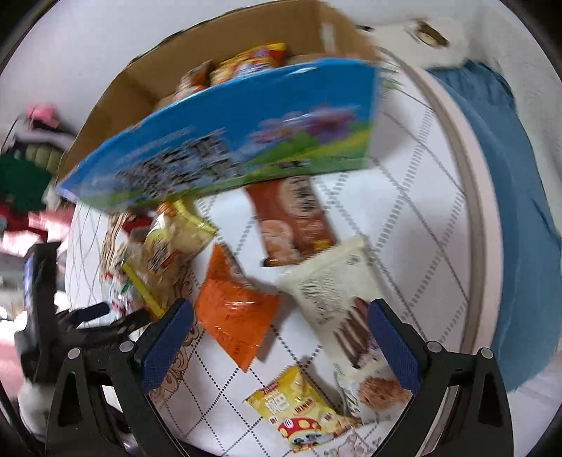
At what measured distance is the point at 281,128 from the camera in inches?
5.42

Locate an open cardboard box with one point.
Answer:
[116, 92]

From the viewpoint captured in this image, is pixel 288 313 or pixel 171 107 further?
pixel 288 313

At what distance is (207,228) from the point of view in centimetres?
21.0

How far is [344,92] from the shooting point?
0.105m

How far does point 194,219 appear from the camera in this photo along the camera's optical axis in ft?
0.699

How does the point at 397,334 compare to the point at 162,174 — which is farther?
the point at 162,174

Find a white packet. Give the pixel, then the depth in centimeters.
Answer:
(330,284), 17.1 centimeters

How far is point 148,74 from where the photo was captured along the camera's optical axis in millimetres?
242

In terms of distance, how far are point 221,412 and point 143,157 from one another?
0.268m

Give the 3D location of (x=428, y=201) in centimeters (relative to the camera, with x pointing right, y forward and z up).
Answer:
(13.3, 16.0, 3.3)

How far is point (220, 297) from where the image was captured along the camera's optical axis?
0.177 metres

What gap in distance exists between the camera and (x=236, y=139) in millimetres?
146

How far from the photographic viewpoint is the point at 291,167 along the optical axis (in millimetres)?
186

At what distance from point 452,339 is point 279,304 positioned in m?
0.163

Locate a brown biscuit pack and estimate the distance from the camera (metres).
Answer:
[294,221], 0.186 metres

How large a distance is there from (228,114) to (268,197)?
91mm

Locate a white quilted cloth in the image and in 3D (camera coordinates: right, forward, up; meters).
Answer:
(422, 196), at (0.128, 0.162, 0.038)

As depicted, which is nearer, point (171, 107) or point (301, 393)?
point (171, 107)

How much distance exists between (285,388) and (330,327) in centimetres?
6.6

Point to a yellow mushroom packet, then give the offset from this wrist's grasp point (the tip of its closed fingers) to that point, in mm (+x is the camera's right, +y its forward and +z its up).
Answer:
(301, 411), offset (17, 12, -110)

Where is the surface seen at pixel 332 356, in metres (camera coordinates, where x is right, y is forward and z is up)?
(0.043, 0.156, -0.096)

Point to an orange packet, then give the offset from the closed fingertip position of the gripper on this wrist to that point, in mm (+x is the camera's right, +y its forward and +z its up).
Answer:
(231,313), offset (-42, 43, -26)
